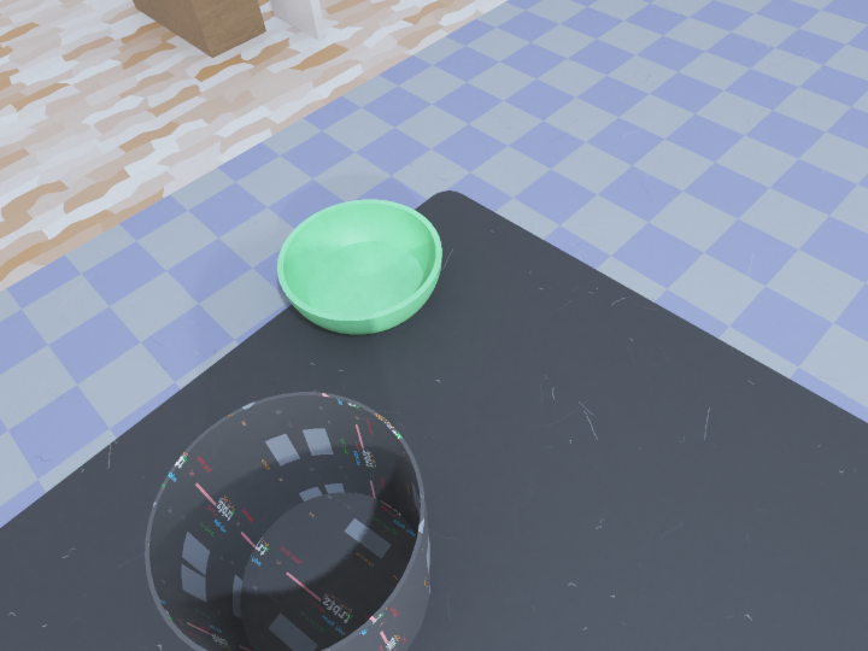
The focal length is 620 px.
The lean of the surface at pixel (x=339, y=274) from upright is 90°.
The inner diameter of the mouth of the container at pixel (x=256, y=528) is 100 millimeters.
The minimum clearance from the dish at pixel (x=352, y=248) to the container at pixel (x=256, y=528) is 90 millimeters.
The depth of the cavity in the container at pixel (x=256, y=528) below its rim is 95 millimeters.
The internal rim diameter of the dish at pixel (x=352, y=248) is 98 millimeters.
